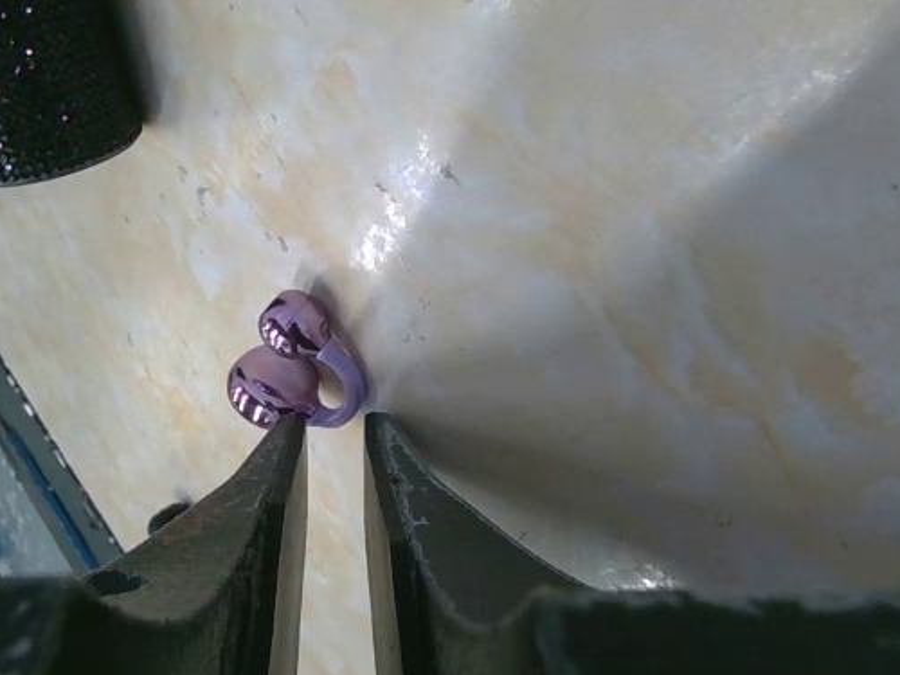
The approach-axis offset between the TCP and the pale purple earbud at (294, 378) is 0.6cm.
